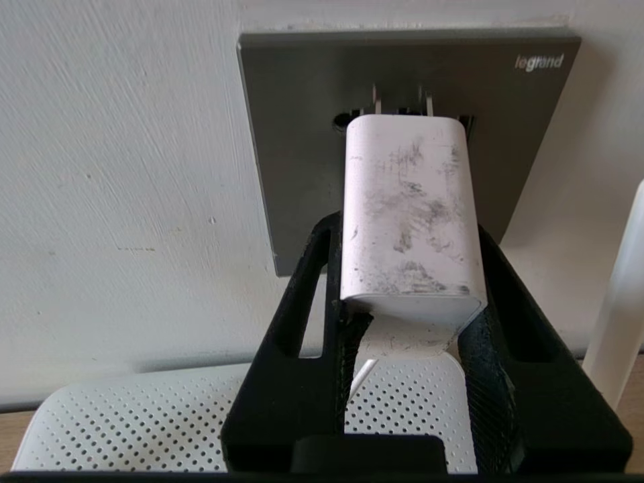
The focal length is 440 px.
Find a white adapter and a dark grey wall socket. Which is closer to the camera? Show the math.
White adapter: pixel (408, 207), depth ≈ 10.0 cm
Dark grey wall socket: pixel (293, 135), depth ≈ 12.5 cm
Compare the depths: 10.0 < 12.5
Answer: white adapter
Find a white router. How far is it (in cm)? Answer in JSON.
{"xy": [132, 430], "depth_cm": 20.0}
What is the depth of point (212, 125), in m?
0.13
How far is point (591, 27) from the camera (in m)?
0.12
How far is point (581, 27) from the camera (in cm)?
11.9
